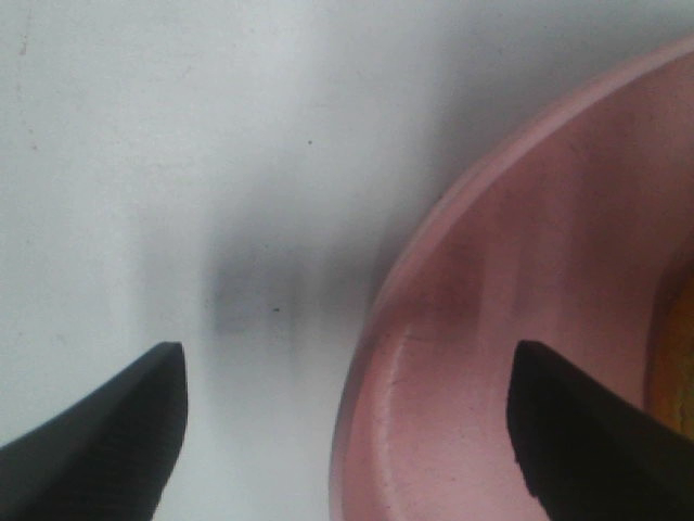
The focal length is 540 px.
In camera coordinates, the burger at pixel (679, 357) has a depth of 13.5 cm.
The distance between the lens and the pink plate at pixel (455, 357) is 14.3 cm.
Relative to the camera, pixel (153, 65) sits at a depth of 12.7 cm.
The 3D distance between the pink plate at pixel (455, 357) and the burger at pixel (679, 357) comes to 5.4 cm.
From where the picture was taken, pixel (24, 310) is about 13.9 cm away.
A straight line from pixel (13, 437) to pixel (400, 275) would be 11.3 cm long.
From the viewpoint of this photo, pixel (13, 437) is 14.8 cm away.
